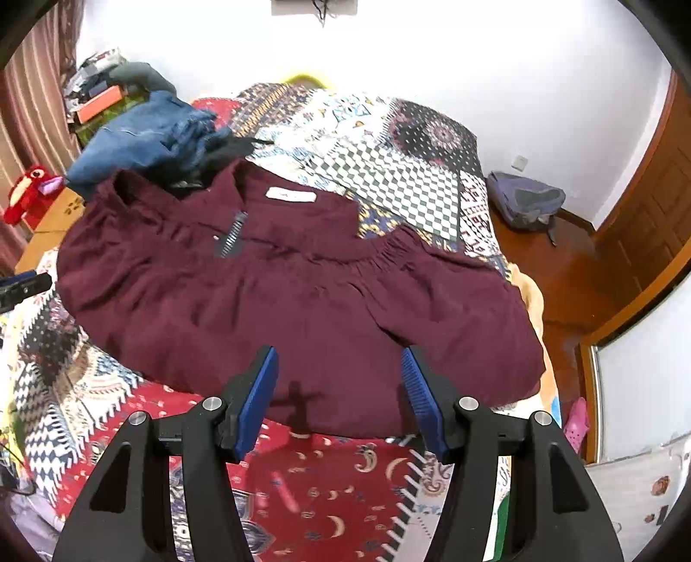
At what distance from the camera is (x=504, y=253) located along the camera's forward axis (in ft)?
3.449

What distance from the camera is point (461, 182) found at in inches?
18.54

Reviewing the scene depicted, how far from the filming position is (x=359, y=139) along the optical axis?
1.585 ft

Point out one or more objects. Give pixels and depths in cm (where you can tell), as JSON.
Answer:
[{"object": "large maroon garment", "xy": [281, 298], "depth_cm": 21.0}, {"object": "grey backpack", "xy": [525, 199], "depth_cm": 101.9}, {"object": "red plush toy", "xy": [30, 190]}, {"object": "patterned bedspread", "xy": [328, 484], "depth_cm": 12.9}, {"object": "white label", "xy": [290, 196], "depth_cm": 32.6}]

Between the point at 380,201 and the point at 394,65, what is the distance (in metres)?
1.057

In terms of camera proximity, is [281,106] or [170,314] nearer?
[170,314]

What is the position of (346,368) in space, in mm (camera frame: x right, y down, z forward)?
(6, 54, 165)

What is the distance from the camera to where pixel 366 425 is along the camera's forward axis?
14.5cm

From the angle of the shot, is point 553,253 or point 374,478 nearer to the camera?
point 374,478

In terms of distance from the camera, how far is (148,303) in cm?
17.5

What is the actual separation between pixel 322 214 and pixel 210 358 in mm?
215

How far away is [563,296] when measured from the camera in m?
0.941

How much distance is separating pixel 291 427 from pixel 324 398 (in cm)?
3.8

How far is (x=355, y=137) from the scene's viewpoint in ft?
1.596

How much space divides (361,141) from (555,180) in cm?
150.2

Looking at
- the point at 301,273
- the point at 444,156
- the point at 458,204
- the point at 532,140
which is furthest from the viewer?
the point at 532,140

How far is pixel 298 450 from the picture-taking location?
14.9 cm

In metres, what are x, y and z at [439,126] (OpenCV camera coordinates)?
(0.248, -0.382, 0.523)
